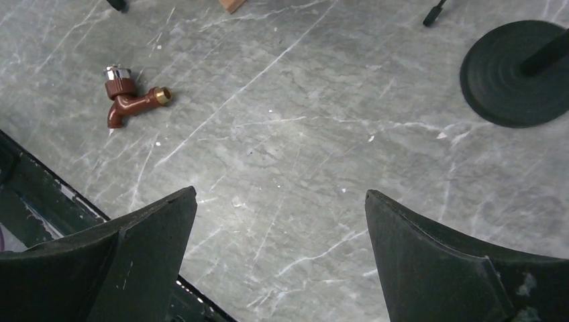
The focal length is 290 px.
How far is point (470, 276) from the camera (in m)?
0.062
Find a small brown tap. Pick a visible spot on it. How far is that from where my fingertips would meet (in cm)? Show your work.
Where the fingertips would meet: at (278, 196), depth ≈ 14.9 cm
Small brown tap: at (129, 105), depth ≈ 40.2 cm
Ahead = object depth − fingertip depth = 40.2 − 14.9 = 25.3 cm
Right of the fingertips ≈ -21.7 cm
Down from the fingertips ≈ -9.4 cm
Total distance = √(ahead² + right² + down²) = √(25.3² + (-21.7)² + (-9.4)²) = 34.6 cm
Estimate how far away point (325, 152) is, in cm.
35.1
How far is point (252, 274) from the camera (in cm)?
36.3
